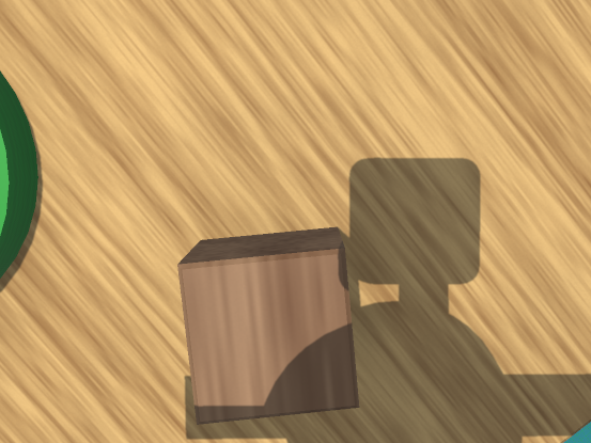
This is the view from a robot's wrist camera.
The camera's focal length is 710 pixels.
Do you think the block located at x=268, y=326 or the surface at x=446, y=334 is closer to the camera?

block located at x=268, y=326

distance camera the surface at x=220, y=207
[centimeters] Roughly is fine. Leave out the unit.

25

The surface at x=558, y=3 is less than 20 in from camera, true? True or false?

True.

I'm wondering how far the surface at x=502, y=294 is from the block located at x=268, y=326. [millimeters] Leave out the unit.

94

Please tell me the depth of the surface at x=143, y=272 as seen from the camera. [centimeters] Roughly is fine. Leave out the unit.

25

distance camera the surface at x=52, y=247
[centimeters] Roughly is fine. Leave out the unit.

25

